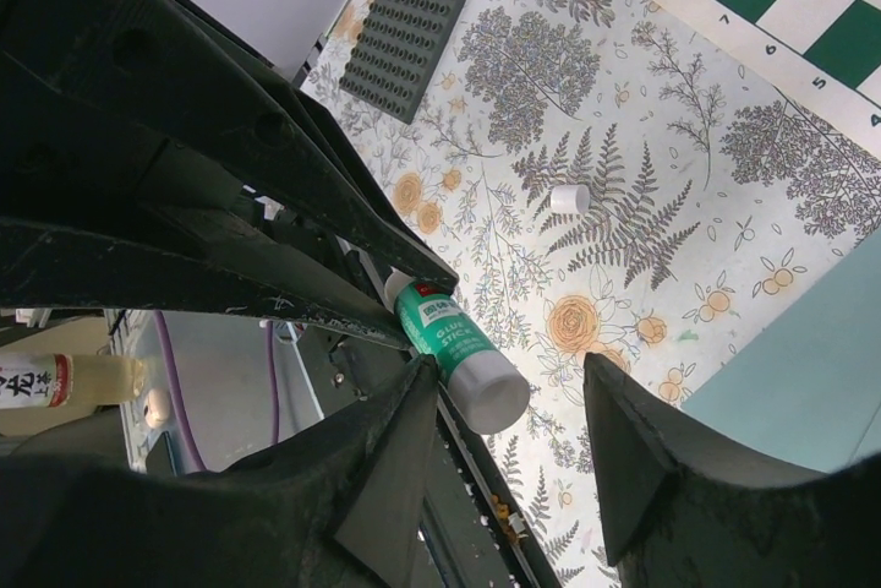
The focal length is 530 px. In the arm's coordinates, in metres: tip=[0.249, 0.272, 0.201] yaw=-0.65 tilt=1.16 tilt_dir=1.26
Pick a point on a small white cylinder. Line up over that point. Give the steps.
Small white cylinder: at (570, 196)
Spot straight below the gripper: (509, 365)
Offset right in the picture ≈ -0.082 m (measured parallel to the ground, though from here the point appears right of the landing spot)
Offset up in the picture ≈ 0.121 m
Picture right, in the arm's axes = (cos(yaw), sin(yaw)) = (cos(-0.65), sin(-0.65)) = (0.796, -0.605)
Picture up, in the arm's axes = (-sin(yaw), cos(yaw)) = (0.605, 0.796)
Move = offset right · picture right + offset up · picture up = -0.082 · (0.796, -0.605) + 0.121 · (0.605, 0.796) = (0.008, 0.146) m
Goal = tip + move = (0.249, 0.272) + (0.008, 0.146) = (0.257, 0.418) m
Distance to move = √(0.008² + 0.146²) = 0.146 m
Lined up already (within 0.02 m)? 0.146 ≥ 0.02, so no
